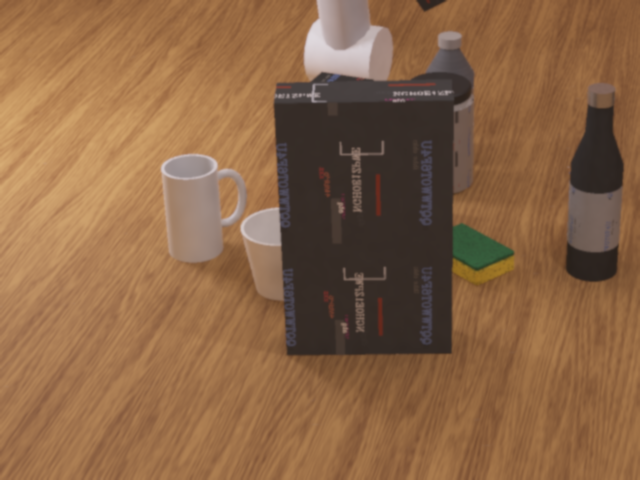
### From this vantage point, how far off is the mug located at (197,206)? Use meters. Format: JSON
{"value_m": 1.9}

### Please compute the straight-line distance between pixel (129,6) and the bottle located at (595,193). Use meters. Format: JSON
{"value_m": 1.2}

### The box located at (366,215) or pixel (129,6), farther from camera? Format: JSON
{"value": "pixel (129,6)"}

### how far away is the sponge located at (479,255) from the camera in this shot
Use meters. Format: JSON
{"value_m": 1.8}

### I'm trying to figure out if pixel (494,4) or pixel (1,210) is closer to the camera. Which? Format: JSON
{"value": "pixel (1,210)"}

